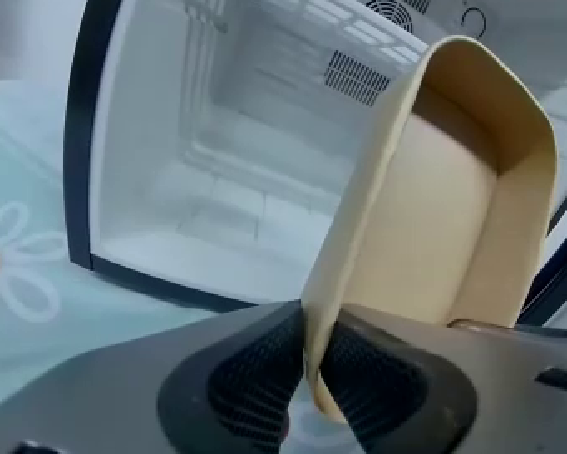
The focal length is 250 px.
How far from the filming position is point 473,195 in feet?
0.42

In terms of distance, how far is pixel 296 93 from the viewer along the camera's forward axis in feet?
0.95

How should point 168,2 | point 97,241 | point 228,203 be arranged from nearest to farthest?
point 168,2 → point 97,241 → point 228,203

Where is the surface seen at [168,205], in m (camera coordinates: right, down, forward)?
(-0.108, -0.018, 0.230)

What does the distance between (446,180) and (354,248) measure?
0.08m

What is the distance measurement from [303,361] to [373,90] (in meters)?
0.32

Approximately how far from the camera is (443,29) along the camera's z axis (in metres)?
0.23

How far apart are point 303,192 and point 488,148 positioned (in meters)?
0.26

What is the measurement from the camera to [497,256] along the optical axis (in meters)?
0.13

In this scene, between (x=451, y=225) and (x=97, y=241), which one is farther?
(x=97, y=241)

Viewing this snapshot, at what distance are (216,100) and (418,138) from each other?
26.1 centimetres

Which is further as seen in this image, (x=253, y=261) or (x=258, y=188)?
(x=258, y=188)

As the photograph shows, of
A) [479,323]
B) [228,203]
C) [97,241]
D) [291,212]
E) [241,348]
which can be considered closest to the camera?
[241,348]

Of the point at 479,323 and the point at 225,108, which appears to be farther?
the point at 225,108

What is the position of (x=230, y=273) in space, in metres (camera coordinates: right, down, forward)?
(-0.043, 0.038, 0.208)

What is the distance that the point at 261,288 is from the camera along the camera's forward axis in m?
0.21

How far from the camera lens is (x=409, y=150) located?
0.12m

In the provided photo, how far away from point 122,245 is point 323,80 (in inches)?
11.12

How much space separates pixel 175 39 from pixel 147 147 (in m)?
0.08

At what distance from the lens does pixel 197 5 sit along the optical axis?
13.1 centimetres

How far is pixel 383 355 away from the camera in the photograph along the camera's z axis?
7.0 cm

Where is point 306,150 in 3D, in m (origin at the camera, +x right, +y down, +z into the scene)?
(0.032, -0.107, 0.338)

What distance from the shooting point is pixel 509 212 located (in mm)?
121
